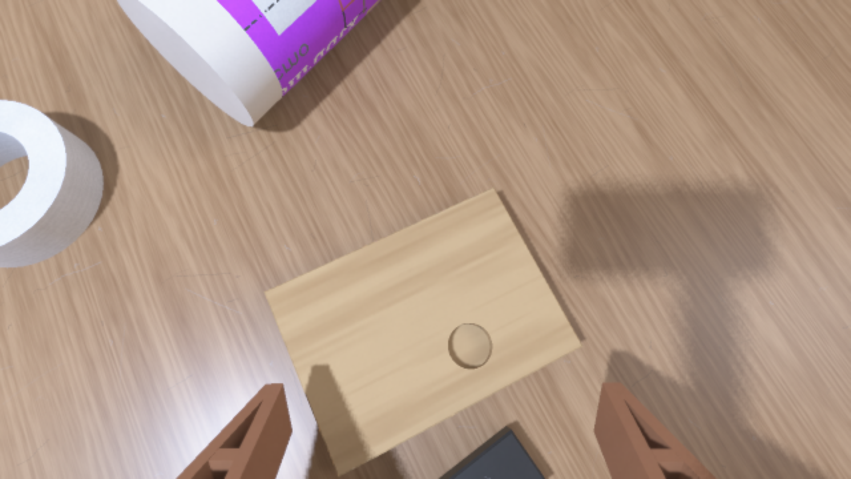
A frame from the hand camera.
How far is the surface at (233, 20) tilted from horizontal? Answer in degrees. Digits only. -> 40
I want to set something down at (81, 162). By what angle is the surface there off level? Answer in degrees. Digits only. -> 90
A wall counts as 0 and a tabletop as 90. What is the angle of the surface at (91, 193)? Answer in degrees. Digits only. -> 0
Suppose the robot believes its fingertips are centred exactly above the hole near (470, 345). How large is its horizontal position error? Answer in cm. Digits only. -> 2.0
